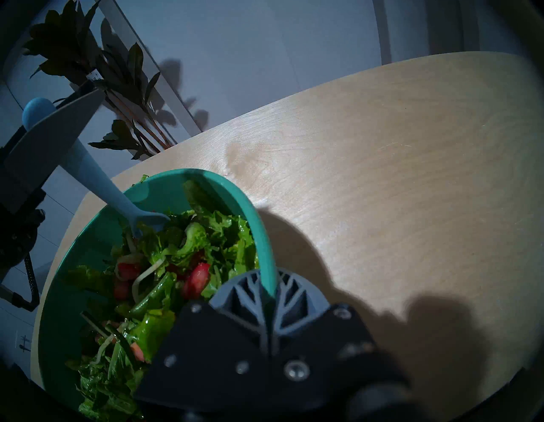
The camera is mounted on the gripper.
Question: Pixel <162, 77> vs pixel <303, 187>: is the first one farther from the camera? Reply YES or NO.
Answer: YES.

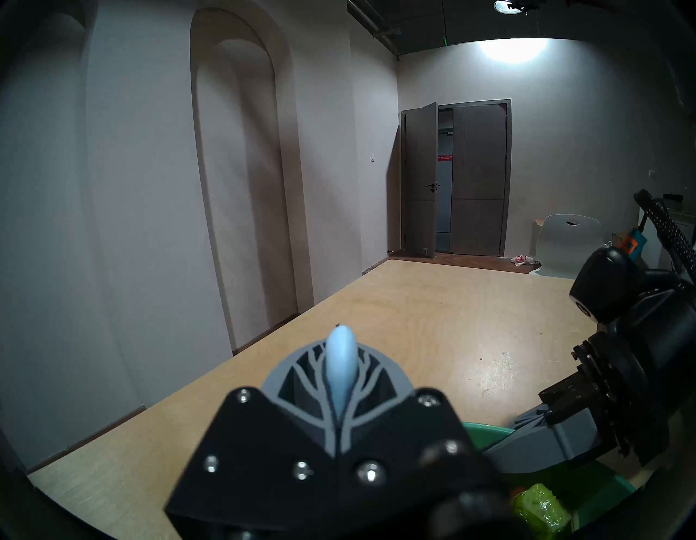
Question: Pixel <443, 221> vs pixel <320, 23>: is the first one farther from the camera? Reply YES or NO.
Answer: YES.

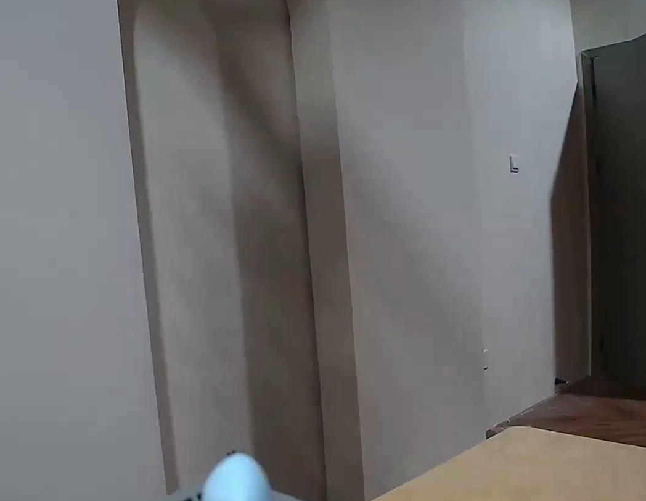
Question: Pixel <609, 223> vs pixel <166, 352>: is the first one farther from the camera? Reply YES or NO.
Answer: YES.

